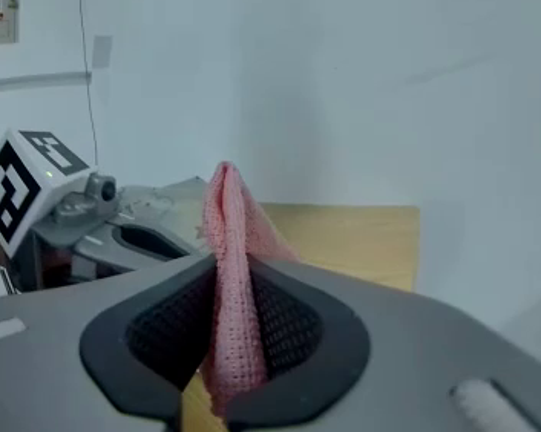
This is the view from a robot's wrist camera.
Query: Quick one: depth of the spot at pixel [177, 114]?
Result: 73.2 cm.
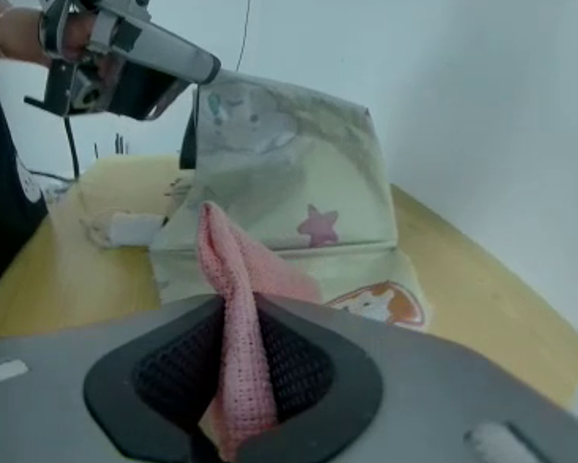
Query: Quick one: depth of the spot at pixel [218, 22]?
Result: 83.2 cm.
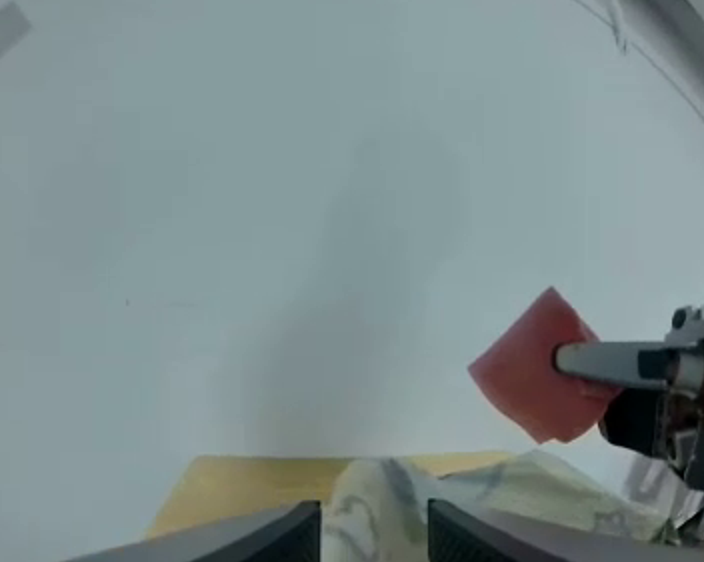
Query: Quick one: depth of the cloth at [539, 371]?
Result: 19.8 cm.
